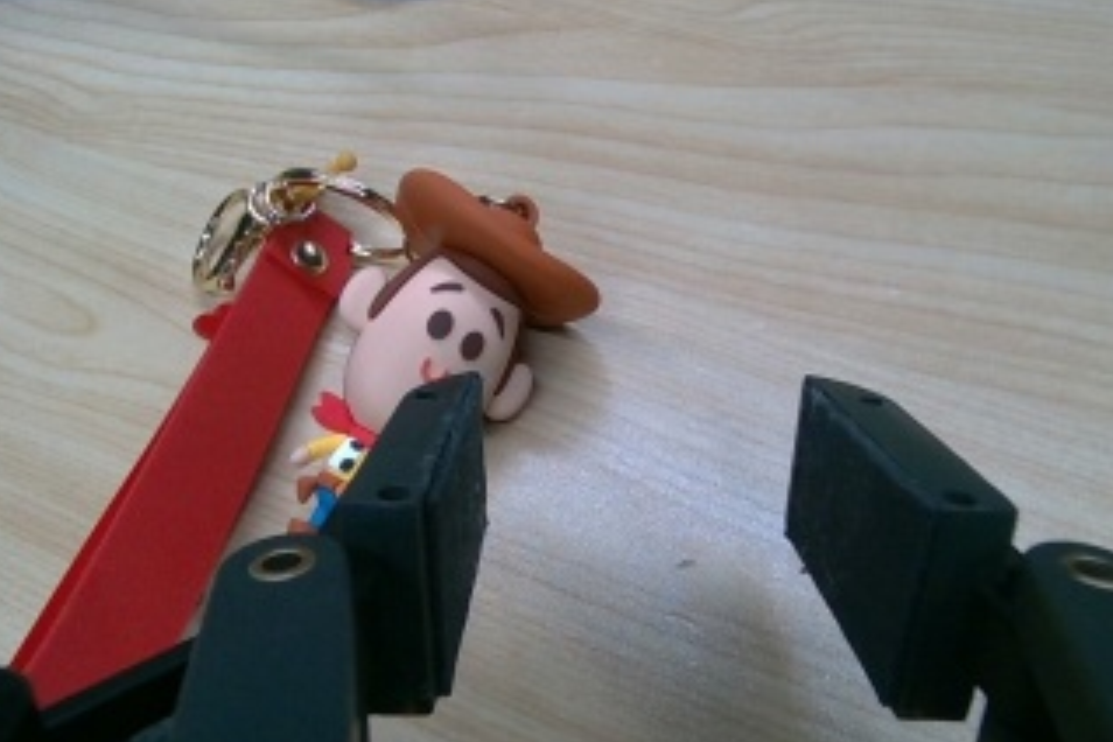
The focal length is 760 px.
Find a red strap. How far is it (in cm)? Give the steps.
Location: (120, 607)
Edge pixels: (153, 442), (246, 498)
Apparent size = √((246 - 153)² + (498 - 442)²) = 109 px
True size ≈ 1.8 cm
Distance = focal length × true size / apparent size = 760 × 1.8 / 109 = 12.6 cm
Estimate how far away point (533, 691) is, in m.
0.12
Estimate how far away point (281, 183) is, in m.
0.15
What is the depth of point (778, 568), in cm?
12.3
